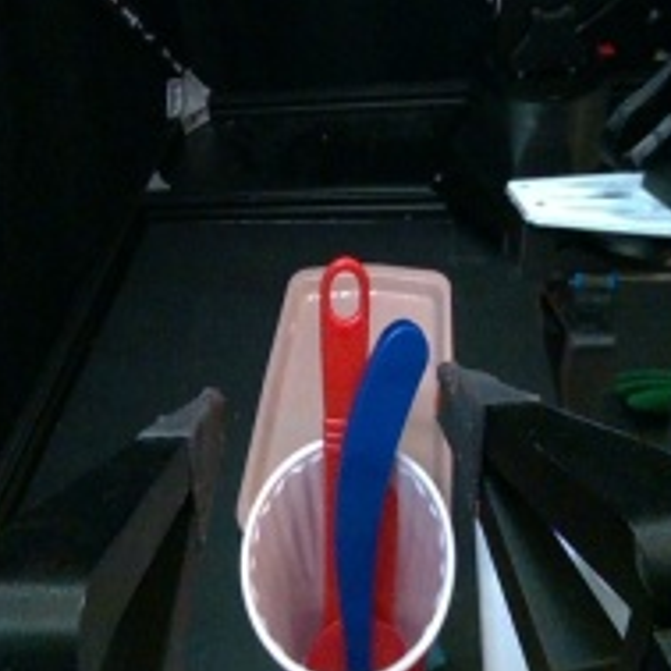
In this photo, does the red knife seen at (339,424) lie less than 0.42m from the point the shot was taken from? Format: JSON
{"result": true}
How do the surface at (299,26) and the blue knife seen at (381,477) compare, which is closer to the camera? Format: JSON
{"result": "blue knife seen at (381,477)"}
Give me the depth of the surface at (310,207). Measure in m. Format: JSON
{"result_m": 0.627}
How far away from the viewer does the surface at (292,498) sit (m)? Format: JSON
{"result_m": 0.301}
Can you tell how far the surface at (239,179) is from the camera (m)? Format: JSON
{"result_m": 0.677}
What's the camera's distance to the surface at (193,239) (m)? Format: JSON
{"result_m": 0.625}
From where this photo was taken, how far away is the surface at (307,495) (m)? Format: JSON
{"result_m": 0.305}
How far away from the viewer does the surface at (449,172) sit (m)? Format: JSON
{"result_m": 0.619}
